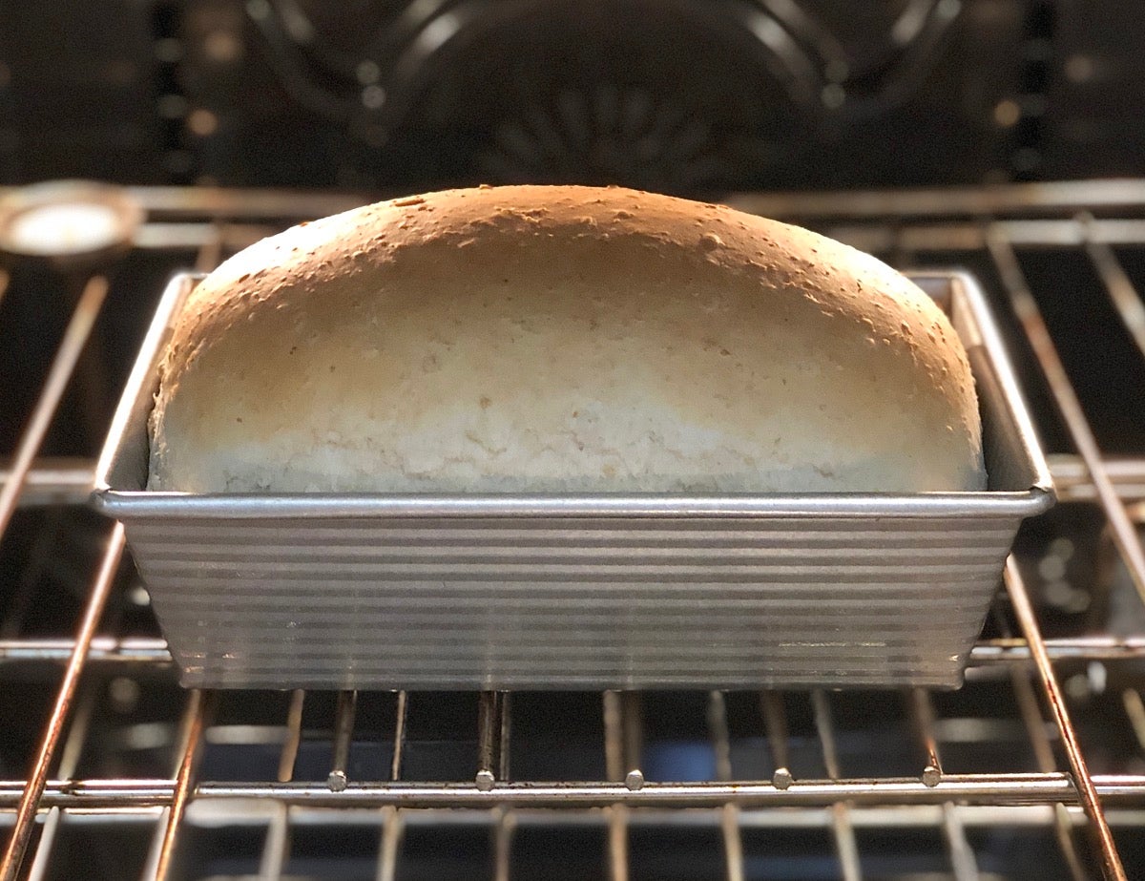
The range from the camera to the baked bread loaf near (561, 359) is 0.520m.
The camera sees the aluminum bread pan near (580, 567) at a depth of 0.502m.
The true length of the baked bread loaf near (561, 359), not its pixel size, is 0.209m.
